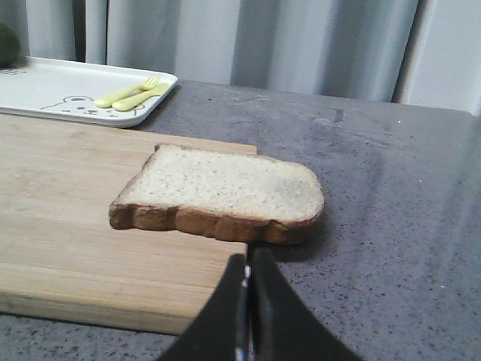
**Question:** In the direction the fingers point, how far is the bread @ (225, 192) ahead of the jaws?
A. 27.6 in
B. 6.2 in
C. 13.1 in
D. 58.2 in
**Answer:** B

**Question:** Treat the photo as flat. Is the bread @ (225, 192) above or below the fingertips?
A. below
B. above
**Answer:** B

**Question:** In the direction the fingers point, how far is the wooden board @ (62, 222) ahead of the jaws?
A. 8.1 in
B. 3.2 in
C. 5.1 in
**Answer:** C

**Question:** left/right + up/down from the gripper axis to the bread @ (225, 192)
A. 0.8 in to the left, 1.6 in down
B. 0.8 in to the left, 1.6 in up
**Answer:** A

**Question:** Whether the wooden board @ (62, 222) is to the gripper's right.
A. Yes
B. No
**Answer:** B

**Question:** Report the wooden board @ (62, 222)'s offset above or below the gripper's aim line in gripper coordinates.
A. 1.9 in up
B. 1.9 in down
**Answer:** B

